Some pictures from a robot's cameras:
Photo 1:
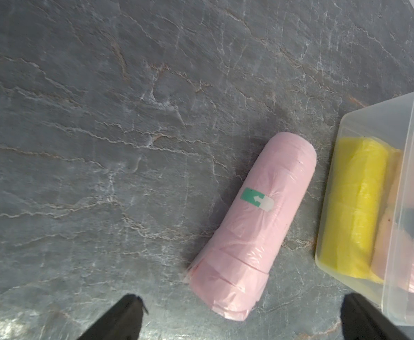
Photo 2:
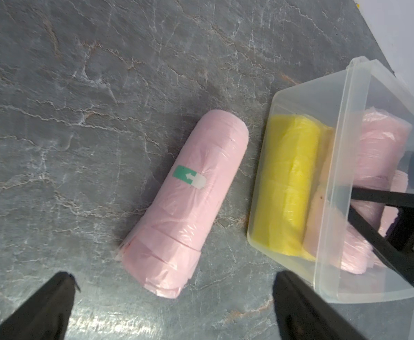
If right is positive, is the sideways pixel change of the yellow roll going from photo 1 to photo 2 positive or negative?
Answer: negative
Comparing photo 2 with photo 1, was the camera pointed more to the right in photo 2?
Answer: yes
